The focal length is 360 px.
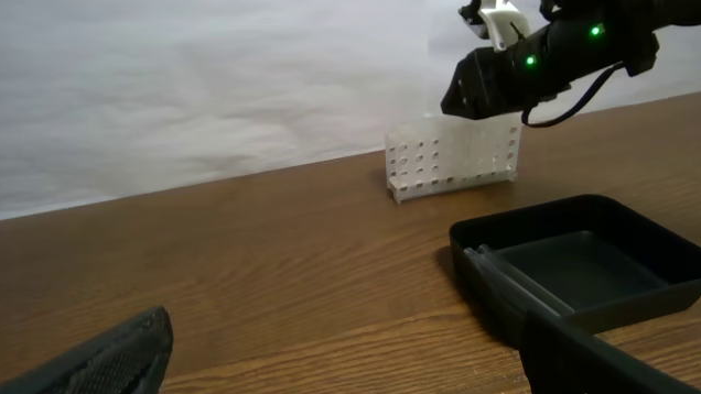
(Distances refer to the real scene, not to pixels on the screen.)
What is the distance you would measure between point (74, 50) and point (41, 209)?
0.28 m

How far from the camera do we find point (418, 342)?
295 mm

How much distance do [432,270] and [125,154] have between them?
509mm

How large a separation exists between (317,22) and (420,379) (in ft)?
1.63

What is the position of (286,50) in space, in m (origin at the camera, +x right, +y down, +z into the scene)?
(-0.100, -0.227, 0.549)

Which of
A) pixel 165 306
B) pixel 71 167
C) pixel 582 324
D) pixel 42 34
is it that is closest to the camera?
pixel 582 324

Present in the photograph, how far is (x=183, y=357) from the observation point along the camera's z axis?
0.996ft

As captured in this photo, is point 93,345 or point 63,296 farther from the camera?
point 63,296

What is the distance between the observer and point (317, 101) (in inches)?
23.46

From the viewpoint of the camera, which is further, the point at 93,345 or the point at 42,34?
the point at 42,34

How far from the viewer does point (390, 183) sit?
49.9 centimetres

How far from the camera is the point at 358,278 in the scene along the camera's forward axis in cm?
36.9

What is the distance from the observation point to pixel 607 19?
27.2cm

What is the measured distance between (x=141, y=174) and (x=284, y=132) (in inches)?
9.76

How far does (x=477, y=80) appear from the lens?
37.0 centimetres

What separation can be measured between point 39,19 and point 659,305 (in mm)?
751

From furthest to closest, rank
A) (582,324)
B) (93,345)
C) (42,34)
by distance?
(42,34), (582,324), (93,345)

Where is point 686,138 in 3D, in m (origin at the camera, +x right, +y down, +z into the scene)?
(0.537, -0.095, 0.579)

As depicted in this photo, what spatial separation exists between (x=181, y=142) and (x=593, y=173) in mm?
628

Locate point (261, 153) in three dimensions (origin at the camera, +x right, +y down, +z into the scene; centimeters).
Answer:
(-15.3, -7.5, 61.5)

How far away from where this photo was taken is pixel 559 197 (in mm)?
466

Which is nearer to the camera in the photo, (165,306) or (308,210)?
(165,306)

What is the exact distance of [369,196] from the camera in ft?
1.70
